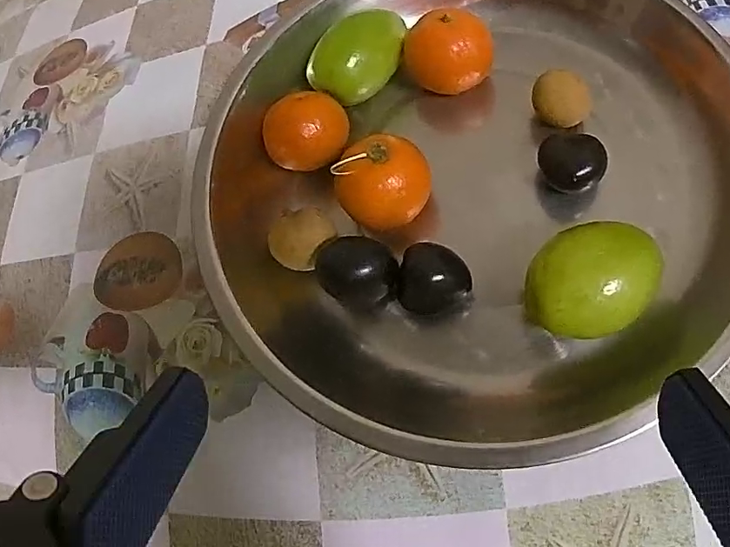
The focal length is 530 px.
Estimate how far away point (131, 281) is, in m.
0.217
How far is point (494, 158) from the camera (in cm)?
22.2
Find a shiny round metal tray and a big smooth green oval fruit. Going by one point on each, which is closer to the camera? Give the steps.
Shiny round metal tray: at (482, 389), depth ≈ 18.1 cm
Big smooth green oval fruit: at (593, 275), depth ≈ 16.0 cm
Compare the depths: 16.0 < 18.1
Closer: big smooth green oval fruit
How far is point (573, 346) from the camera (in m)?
0.185
